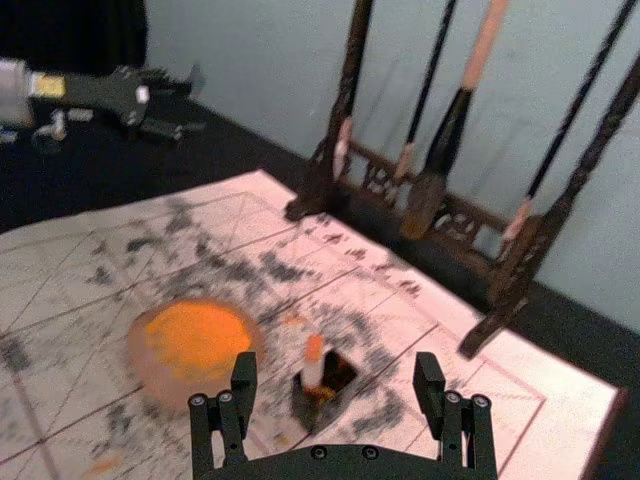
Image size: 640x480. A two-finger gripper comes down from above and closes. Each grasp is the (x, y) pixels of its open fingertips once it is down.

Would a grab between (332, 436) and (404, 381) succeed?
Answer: No

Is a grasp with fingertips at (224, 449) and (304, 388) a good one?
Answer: No

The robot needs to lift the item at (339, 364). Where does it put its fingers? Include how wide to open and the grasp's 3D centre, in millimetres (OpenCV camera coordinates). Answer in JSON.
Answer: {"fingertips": [[276, 374], [382, 360]], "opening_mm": 69, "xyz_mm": [9, 79, 245]}

